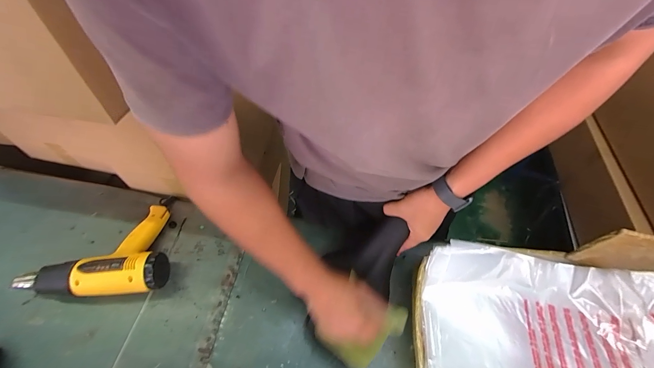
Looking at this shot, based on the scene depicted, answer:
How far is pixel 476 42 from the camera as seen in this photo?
220 mm

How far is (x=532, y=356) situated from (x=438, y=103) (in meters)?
0.472

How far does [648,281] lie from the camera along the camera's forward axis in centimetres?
49.5

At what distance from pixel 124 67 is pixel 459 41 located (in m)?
0.251

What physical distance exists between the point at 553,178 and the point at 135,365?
1479mm

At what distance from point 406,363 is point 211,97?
0.544 metres

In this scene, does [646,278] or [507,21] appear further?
[646,278]

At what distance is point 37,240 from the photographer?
62.1 cm

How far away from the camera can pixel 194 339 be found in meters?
0.542

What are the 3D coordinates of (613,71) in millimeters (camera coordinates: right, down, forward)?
(301, -119, 310)

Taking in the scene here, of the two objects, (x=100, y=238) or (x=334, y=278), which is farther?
(x=100, y=238)

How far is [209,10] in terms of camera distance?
0.180 m

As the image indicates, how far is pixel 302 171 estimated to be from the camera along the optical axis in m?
0.491

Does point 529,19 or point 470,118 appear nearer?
point 529,19

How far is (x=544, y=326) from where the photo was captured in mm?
511

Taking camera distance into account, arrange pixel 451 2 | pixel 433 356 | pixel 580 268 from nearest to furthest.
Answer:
pixel 451 2 < pixel 433 356 < pixel 580 268

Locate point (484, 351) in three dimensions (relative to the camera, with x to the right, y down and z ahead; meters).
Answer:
(0.260, 0.277, 0.487)

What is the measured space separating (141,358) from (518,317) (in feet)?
2.218

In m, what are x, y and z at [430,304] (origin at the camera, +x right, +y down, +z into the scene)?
(0.183, 0.213, 0.521)

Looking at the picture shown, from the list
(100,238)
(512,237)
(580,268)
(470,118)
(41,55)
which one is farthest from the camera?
(512,237)

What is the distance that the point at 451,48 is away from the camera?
223 millimetres

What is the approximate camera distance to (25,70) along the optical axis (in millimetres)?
353

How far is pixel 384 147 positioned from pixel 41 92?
46.9cm
